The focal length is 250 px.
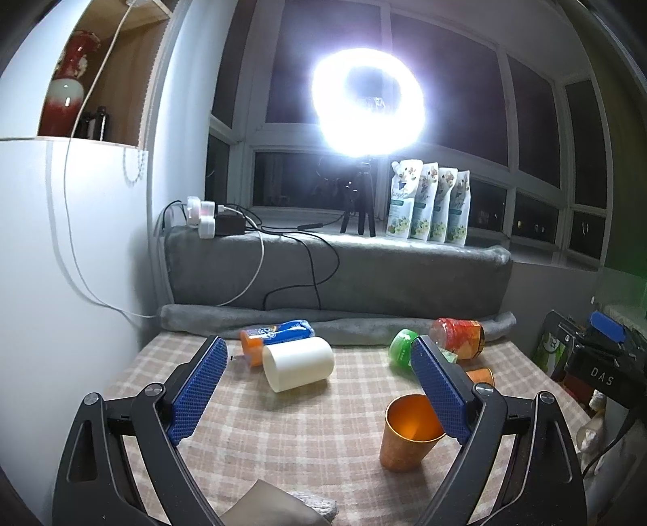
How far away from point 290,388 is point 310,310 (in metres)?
0.20

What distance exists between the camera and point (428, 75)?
101.9 cm

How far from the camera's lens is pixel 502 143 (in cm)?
112.1

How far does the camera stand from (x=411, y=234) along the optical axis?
0.69 meters

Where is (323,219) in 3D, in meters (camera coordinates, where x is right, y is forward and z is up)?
(0.019, 1.232, 0.252)

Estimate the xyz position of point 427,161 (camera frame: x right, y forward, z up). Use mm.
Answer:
(581, 1159, 581)

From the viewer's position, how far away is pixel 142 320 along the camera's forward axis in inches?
17.92

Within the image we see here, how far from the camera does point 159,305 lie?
0.52m

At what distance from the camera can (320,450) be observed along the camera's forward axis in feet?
0.82

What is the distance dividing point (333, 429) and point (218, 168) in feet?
3.68

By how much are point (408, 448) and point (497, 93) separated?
1.93 metres

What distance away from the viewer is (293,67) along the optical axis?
3.260ft

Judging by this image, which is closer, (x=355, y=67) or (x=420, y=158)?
(x=355, y=67)

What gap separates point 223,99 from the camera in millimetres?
905

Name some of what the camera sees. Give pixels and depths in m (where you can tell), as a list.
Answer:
- blue-orange bottle (277, 333): 0.404 m
- white cup (298, 363): 0.336 m
- orange cup (409, 433)

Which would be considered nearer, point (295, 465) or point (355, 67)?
point (295, 465)

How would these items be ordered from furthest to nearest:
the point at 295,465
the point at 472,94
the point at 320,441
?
1. the point at 472,94
2. the point at 320,441
3. the point at 295,465

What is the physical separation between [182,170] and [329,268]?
488 mm
